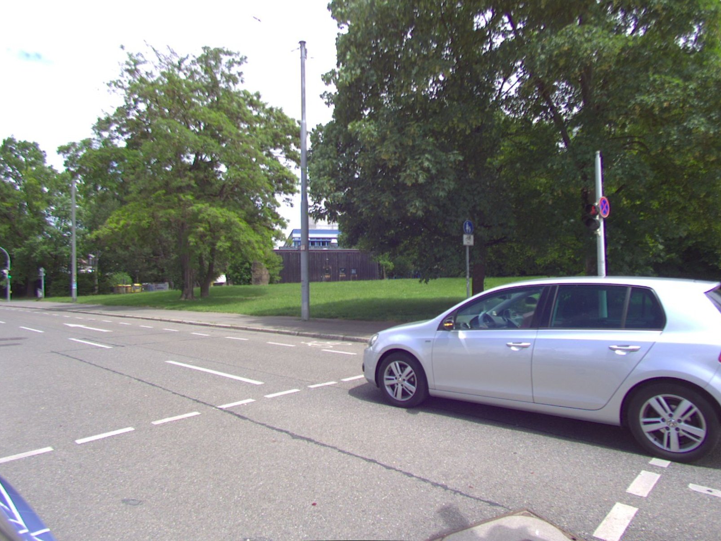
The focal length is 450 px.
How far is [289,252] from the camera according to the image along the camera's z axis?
184ft

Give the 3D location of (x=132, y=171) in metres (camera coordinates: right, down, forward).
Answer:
(-13.69, -5.78, 26.93)

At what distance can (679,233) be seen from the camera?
11.4m

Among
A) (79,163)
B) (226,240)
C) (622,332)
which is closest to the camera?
(622,332)

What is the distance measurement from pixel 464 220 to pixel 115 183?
22.7 metres

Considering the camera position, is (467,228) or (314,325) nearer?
(467,228)

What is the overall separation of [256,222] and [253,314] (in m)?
15.8

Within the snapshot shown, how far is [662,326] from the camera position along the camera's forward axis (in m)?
3.63

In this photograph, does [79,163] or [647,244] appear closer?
[647,244]

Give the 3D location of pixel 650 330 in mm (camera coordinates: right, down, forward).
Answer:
(2389, 481, 3710)

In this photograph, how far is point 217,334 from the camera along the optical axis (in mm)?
13140

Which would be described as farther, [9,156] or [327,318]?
[9,156]

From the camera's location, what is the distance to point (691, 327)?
3.57 metres

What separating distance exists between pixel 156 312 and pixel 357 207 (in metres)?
15.0

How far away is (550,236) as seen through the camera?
46.0ft

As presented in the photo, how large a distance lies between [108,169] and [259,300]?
12.2 meters

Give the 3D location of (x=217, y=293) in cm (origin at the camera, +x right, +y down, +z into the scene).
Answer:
(-1146, 182, 3595)

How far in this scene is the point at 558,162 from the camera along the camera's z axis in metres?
10.8

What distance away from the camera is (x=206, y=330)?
1437 centimetres

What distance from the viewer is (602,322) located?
399 centimetres

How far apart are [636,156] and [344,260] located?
159 feet

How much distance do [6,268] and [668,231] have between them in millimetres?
67184

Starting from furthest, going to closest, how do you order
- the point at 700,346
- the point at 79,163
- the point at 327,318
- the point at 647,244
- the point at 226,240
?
the point at 79,163
the point at 226,240
the point at 327,318
the point at 647,244
the point at 700,346
